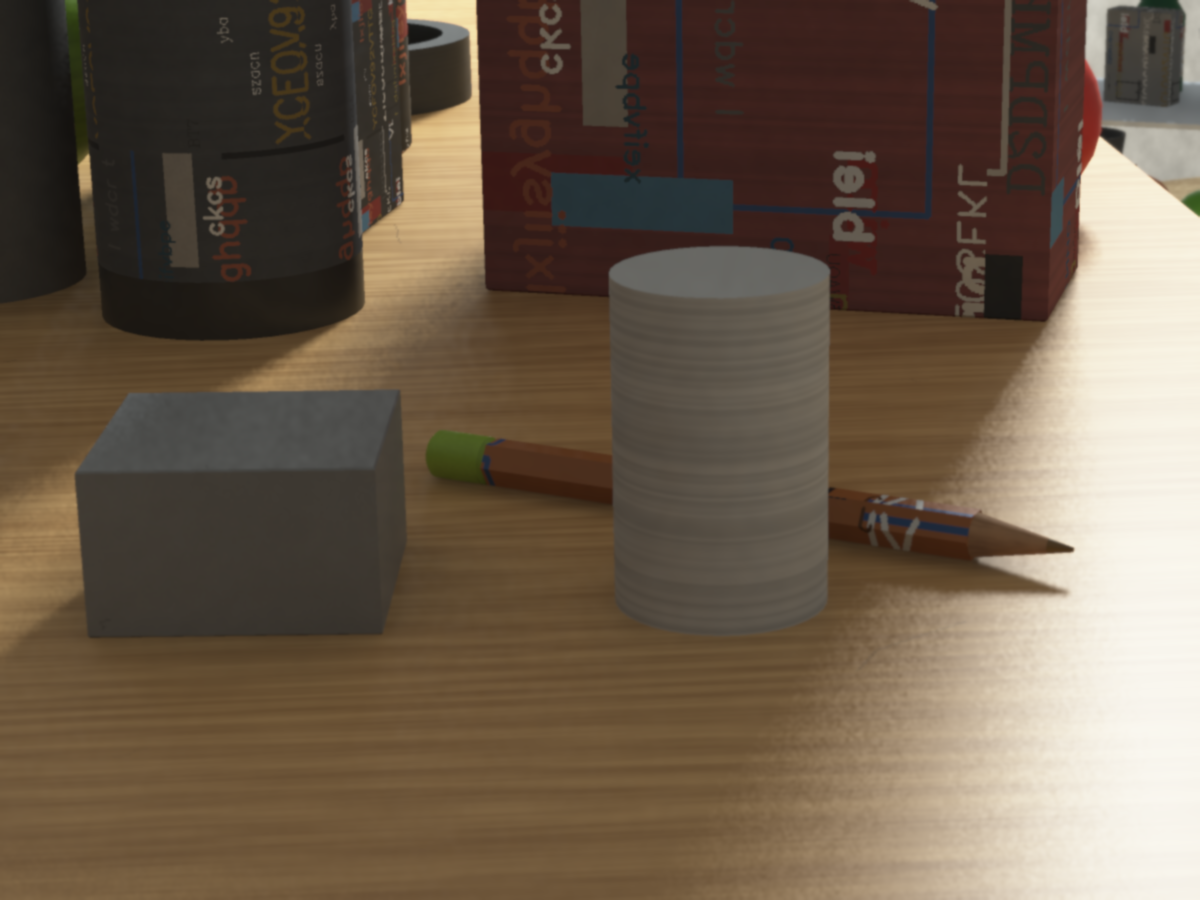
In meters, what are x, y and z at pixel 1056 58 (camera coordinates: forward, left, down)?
(0.639, -0.111, -0.096)

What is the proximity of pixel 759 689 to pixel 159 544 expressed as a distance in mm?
108

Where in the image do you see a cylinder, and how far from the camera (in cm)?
[720,438], 44.8 cm

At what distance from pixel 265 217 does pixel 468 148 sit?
252 mm

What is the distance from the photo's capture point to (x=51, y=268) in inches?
27.87

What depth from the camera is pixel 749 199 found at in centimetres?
67.3

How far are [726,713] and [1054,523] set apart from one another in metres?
0.114

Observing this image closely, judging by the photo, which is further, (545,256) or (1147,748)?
(545,256)

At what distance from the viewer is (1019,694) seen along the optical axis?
431 mm

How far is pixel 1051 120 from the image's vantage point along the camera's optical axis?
0.644m

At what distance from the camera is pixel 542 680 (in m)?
0.441

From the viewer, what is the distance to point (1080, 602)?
1.546 feet

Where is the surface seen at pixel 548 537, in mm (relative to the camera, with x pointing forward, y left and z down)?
(511, 10, 17)

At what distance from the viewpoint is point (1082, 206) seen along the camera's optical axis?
78.9cm

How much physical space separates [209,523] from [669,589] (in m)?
0.081

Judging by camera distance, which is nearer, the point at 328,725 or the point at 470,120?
the point at 328,725

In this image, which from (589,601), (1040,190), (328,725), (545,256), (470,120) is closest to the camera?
(328,725)

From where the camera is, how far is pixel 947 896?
0.363 m
